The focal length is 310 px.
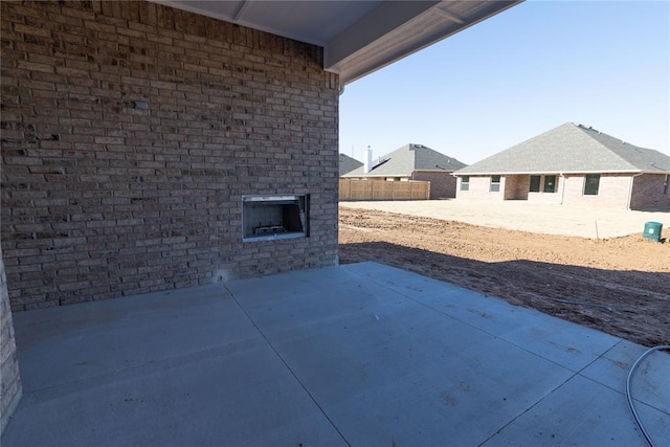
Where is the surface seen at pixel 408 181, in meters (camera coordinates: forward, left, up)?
(31.05, -7.29, 4.14)

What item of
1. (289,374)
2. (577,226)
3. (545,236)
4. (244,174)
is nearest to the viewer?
(289,374)

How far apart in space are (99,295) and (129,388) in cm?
209

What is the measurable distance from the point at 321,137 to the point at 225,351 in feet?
11.4

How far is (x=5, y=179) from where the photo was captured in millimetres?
3195

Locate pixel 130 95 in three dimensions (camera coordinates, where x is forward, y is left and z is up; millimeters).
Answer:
(3664, 2386, 1489)

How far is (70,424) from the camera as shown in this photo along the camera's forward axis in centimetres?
185

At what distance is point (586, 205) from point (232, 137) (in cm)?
2576

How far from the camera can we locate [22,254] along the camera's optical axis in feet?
11.0

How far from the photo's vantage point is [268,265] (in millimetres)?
4836

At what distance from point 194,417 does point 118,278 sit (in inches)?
103

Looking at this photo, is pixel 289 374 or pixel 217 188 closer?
pixel 289 374

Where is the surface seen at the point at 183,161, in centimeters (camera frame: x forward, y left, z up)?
(404, 194, 79)

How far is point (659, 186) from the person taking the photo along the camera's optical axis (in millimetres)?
21828

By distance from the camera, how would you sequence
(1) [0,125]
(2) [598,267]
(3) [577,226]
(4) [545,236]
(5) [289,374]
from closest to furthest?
(5) [289,374], (1) [0,125], (2) [598,267], (4) [545,236], (3) [577,226]

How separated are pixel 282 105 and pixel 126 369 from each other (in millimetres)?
3720

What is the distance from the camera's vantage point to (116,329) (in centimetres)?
304

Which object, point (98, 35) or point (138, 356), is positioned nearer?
point (138, 356)

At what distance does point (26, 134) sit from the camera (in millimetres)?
3254

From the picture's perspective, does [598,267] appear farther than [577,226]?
No

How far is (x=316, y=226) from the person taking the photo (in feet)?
17.0

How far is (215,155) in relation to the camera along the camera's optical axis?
4.21 m

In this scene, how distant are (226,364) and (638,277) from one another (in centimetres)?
807
